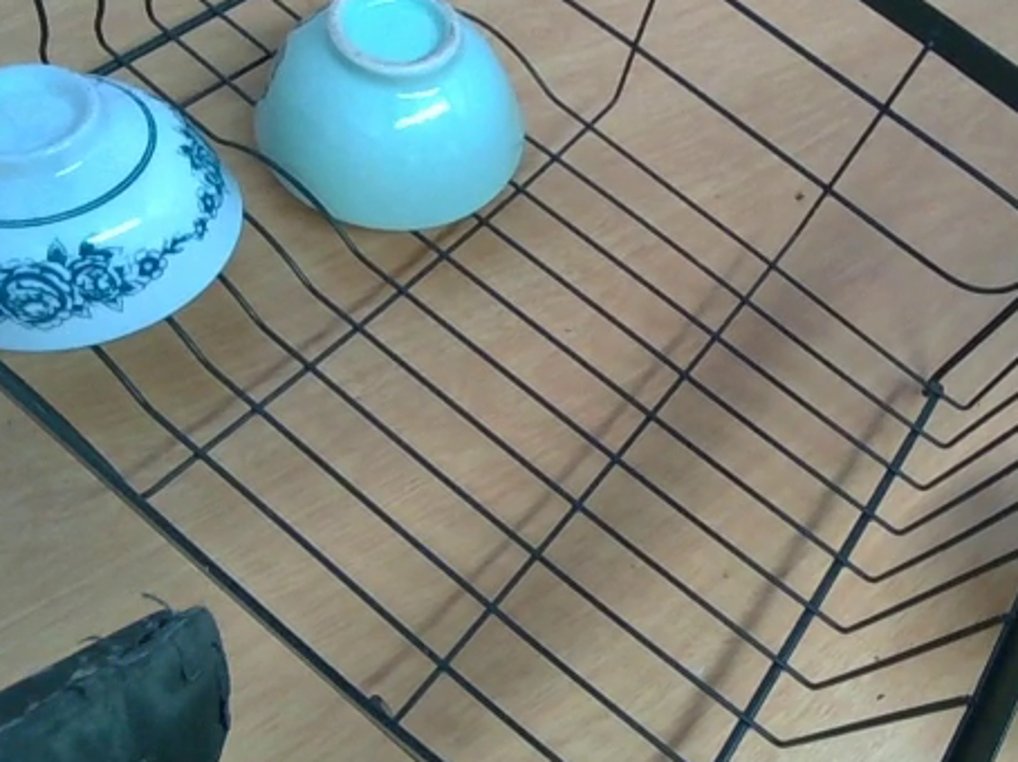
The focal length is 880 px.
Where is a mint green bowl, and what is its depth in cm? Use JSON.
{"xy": [389, 113], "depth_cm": 35.5}
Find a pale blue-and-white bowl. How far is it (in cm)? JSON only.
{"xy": [79, 209], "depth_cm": 29.4}
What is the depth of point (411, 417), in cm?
36.3
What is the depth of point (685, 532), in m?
0.370
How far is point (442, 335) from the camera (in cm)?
38.4
